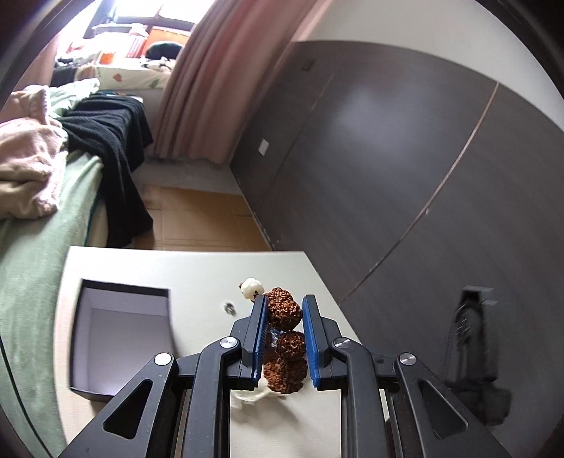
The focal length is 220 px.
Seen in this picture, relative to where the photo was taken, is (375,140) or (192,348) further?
(375,140)

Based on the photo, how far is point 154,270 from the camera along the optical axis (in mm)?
262

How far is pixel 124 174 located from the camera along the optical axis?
0.542 meters

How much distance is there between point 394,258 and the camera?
618 mm

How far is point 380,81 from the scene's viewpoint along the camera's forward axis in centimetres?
61.0

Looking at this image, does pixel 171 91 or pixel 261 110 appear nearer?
pixel 171 91

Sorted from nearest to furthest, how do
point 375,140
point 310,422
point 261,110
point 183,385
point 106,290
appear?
point 183,385, point 106,290, point 310,422, point 375,140, point 261,110

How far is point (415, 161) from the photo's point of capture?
55.1cm

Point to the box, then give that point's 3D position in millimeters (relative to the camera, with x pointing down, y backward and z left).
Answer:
[120,338], at (103, -171, 179)

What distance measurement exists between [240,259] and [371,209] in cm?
51.7

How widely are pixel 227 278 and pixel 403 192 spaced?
57.8 cm

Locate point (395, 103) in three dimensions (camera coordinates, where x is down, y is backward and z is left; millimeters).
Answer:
(-508, -579, -401)

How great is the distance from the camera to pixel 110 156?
0.424 m

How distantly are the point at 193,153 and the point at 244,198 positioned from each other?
1.753 ft

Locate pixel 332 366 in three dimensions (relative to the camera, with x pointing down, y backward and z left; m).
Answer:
(0.045, -0.069, -0.018)

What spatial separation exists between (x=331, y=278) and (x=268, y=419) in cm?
67.1

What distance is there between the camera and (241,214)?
1267 mm

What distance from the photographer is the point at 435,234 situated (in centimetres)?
51.1
